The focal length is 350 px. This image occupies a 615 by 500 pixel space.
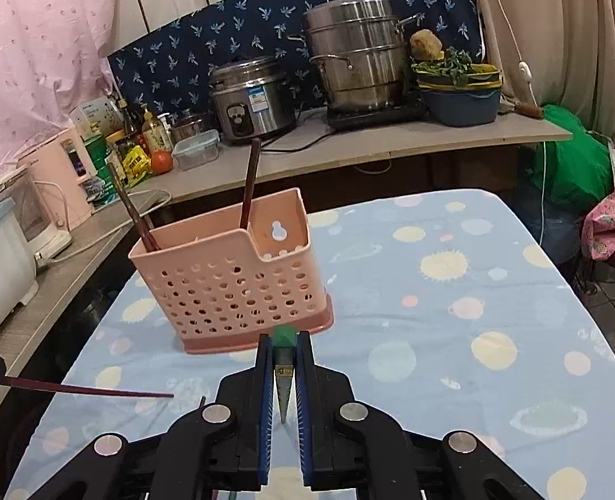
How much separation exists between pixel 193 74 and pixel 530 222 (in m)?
1.320

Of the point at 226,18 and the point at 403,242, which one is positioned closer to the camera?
the point at 403,242

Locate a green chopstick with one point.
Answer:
[284, 337]

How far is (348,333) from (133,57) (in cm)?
138.9

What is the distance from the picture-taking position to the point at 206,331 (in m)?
0.382

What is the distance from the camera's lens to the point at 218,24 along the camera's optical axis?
1.075 metres

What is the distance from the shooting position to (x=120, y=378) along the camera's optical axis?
38.3 cm

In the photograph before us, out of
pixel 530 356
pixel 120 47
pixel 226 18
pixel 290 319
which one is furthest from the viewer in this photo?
pixel 120 47

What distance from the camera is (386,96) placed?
0.890 meters

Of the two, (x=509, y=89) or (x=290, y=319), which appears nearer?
(x=290, y=319)

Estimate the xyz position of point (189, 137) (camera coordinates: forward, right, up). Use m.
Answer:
(1.173, -0.422, 0.413)

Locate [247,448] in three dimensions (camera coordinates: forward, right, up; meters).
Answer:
(0.066, -0.012, -0.043)

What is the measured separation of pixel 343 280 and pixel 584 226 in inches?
31.59

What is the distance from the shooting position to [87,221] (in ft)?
2.563

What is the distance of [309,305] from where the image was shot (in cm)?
37.1

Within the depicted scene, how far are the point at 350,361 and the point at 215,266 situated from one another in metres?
0.164

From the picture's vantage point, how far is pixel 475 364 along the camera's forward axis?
29.1cm

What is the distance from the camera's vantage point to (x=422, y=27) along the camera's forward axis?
1.007 m
